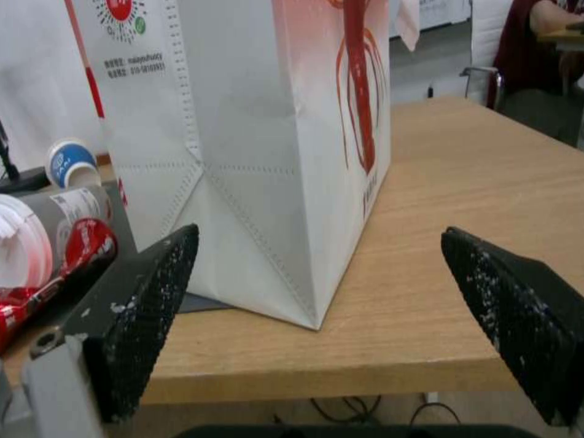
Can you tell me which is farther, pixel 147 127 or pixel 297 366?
pixel 147 127

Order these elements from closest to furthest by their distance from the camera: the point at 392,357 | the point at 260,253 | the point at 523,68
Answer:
the point at 392,357
the point at 260,253
the point at 523,68

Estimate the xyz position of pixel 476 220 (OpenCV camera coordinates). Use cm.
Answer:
(15.4, 0.1, 24.9)

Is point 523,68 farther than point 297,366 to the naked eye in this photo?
Yes

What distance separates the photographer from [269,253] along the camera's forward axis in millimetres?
198

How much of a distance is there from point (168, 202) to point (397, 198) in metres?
0.219

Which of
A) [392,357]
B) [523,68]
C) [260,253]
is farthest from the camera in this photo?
[523,68]

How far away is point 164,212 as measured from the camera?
235 millimetres

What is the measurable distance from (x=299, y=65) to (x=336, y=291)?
0.119 metres

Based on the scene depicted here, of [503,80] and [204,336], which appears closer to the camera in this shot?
[204,336]

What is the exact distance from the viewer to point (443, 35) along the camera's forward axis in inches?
94.51

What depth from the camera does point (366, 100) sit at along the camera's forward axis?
0.905 ft

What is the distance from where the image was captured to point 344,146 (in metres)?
0.225

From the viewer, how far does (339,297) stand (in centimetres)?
21.3

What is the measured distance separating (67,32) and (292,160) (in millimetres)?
841

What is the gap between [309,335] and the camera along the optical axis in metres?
0.192

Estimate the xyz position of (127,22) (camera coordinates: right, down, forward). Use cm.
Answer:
(-10.7, -9.6, 19.5)

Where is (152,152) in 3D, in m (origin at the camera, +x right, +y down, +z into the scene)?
(-0.101, -0.036, 0.219)

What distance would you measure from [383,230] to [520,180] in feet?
0.462

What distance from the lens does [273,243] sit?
0.638ft

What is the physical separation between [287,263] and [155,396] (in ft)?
0.349

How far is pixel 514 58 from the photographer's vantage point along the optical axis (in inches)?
53.79

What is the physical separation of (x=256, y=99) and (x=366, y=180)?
0.144 metres
